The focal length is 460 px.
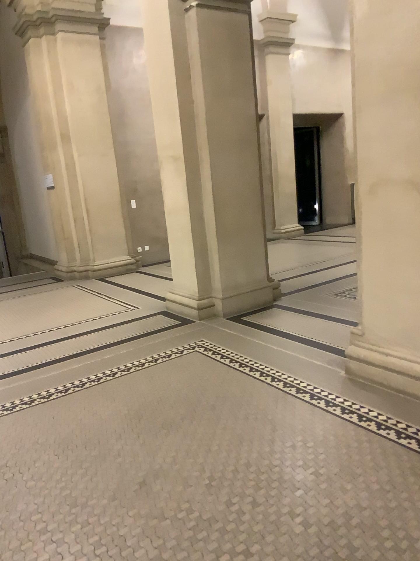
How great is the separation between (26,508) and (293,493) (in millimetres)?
1234

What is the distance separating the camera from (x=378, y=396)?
9.45 ft

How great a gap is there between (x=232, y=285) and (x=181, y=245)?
0.69 metres

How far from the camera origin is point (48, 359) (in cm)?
409

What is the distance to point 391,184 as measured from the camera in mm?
2773

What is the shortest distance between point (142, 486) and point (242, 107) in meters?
3.80

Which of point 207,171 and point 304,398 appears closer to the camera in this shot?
point 304,398

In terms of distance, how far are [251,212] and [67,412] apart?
2831mm

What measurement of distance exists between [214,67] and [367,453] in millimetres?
3733

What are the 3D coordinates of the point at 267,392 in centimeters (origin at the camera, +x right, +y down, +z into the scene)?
(39, 78, 309)

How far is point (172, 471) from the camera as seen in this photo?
232 centimetres

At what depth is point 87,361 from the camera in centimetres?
395

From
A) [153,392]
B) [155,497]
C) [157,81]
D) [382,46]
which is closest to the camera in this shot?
[155,497]

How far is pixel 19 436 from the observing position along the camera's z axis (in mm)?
2836

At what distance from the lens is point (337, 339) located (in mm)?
3896

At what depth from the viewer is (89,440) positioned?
2693mm

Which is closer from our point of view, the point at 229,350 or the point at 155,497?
the point at 155,497

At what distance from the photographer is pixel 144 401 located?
312 cm

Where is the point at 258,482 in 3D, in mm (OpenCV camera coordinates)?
(231, 976, 2178)

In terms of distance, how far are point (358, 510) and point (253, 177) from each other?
3.62 meters

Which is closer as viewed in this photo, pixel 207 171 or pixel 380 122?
pixel 380 122

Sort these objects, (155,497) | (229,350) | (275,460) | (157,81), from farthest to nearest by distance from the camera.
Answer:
(157,81) > (229,350) > (275,460) > (155,497)

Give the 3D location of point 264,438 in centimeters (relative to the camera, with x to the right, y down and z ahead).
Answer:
(31, 90, 254)
